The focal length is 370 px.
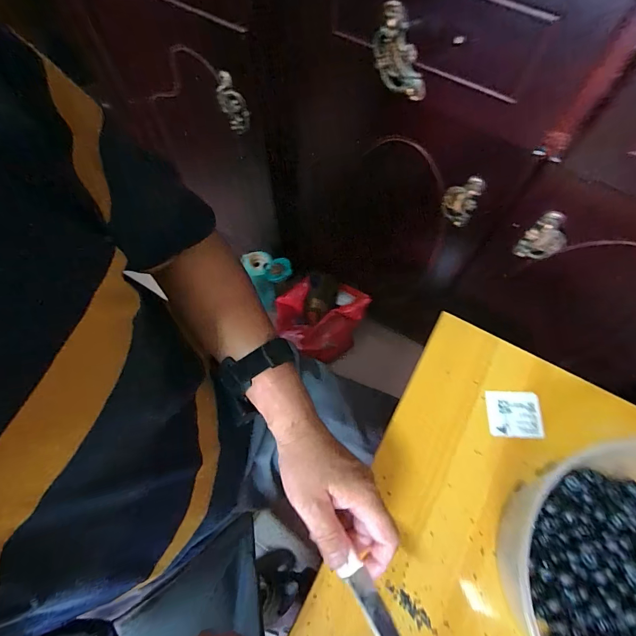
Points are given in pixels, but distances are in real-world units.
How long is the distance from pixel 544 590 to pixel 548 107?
0.456 m

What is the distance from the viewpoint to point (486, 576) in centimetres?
36.7

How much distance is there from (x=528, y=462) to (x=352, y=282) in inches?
21.28

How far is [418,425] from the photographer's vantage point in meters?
0.427

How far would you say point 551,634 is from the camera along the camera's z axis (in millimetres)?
347

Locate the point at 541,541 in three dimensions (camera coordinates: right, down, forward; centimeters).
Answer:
(21.9, 22.0, 36.8)

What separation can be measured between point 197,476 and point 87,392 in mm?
180

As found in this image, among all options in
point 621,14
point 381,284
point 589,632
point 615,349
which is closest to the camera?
point 621,14

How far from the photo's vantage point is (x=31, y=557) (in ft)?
0.635

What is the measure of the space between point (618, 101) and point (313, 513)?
1.439 ft

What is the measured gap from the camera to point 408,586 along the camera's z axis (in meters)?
0.366

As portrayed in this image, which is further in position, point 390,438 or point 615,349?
point 615,349

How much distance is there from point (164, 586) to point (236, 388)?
267 mm

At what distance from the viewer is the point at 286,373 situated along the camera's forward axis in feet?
1.122

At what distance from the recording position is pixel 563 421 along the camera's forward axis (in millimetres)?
420

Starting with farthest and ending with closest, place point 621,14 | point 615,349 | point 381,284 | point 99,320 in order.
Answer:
1. point 381,284
2. point 615,349
3. point 621,14
4. point 99,320

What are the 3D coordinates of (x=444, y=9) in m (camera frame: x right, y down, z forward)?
(0.110, -0.268, 0.325)

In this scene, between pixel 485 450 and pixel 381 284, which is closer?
pixel 485 450

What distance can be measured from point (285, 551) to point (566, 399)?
0.630 m

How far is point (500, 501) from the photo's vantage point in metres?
0.397

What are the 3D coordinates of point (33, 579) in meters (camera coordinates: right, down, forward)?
(-0.149, 0.137, 0.196)

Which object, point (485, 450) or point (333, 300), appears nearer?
point (485, 450)

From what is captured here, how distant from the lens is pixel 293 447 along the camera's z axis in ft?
1.049
